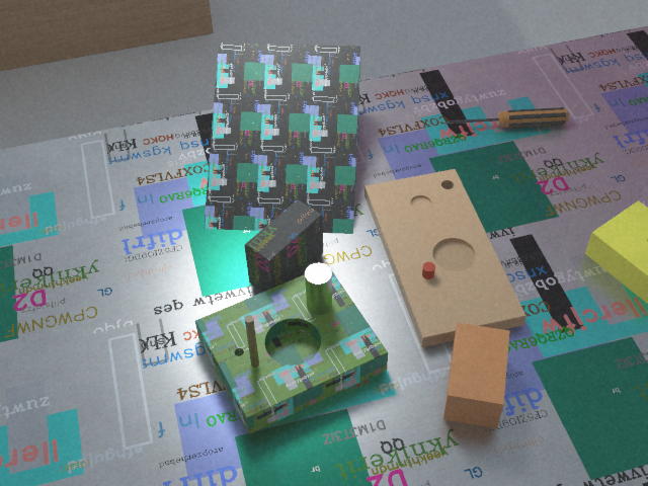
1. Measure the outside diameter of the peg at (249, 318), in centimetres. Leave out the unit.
0.7
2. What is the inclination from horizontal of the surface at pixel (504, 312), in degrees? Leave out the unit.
0
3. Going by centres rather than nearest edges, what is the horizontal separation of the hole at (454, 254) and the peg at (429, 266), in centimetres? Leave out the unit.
3.6
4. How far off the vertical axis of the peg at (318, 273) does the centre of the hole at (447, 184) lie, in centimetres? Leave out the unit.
20.6
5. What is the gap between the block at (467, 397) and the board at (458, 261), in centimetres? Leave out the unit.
0.8
